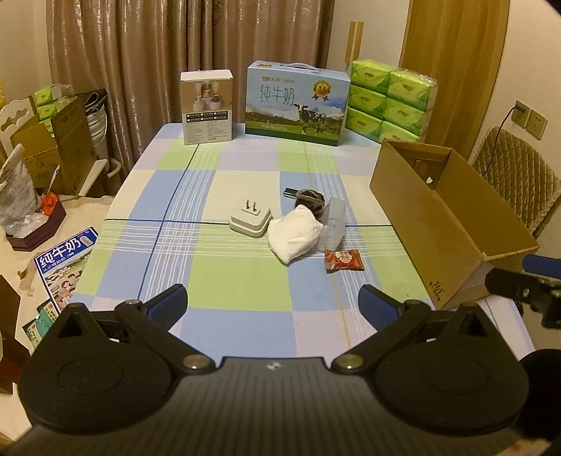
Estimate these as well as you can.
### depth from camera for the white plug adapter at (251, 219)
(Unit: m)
around 0.433 meters

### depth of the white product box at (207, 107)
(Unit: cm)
around 60.2 centimeters

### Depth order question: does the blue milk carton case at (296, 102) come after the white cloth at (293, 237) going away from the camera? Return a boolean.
true

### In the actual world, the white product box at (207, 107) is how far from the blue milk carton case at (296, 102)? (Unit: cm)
around 23.4 centimeters

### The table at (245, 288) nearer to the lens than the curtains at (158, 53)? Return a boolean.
true

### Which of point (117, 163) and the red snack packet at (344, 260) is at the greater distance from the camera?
point (117, 163)

